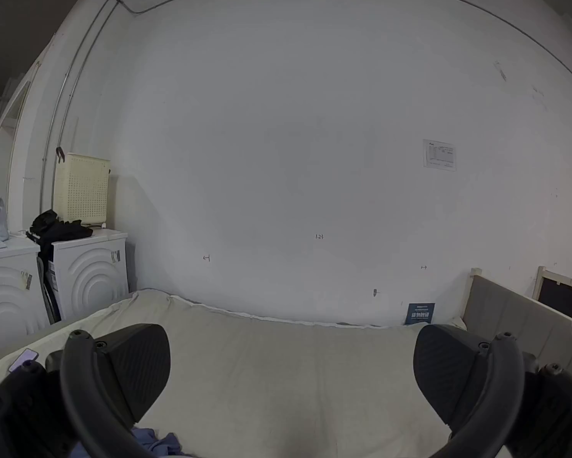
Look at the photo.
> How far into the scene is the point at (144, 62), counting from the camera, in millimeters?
The camera sees the point at (144, 62) at a depth of 1204mm.
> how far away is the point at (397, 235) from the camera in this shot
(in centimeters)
The z-distance from the camera to the point at (397, 235) is 107.3cm.
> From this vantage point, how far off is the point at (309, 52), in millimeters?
The distance between the lens and the point at (309, 52) is 1036mm.
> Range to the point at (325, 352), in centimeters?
The distance from the camera to the point at (325, 352) is 82.3cm.
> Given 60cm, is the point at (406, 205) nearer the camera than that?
nope
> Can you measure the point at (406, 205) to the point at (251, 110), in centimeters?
The 3D distance between the point at (406, 205) and the point at (251, 110) comes to 101.0cm.
